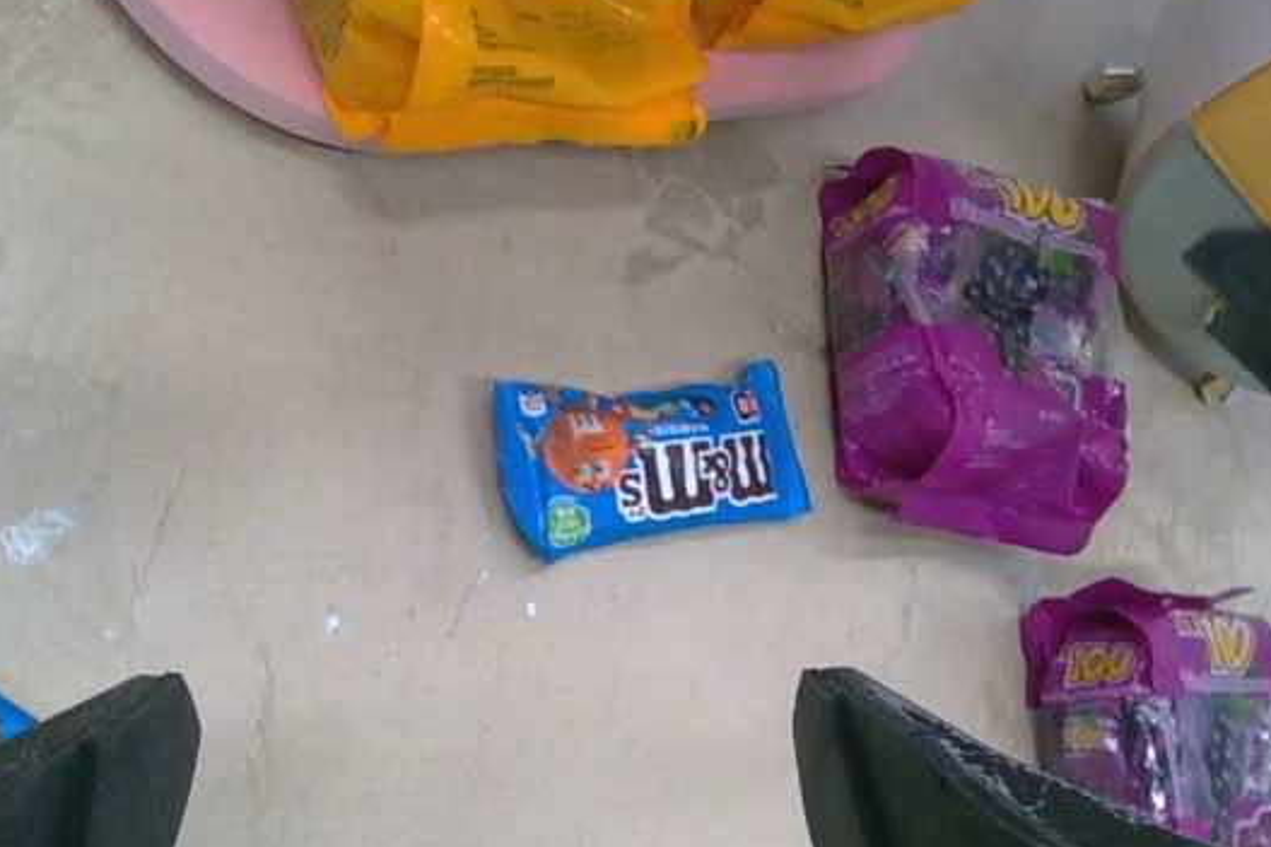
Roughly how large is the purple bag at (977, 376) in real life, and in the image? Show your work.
True span ~ 15.7 cm
Edges: (965, 167), (987, 537)
Span in the image = sqrt((987 - 965)**2 + (537 - 167)**2) = 371 px
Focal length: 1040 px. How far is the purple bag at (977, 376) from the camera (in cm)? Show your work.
Distance from the camera = focal length * true span / span in the image = 1040 * 15.7 / 371 = 44.0 cm
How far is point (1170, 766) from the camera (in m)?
0.428
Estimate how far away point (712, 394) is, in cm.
39.9
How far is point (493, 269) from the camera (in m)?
0.377
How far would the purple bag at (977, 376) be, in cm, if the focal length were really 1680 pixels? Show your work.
Distance from the camera = focal length * true span / span in the image = 1680 * 15.7 / 371 = 71.1 cm
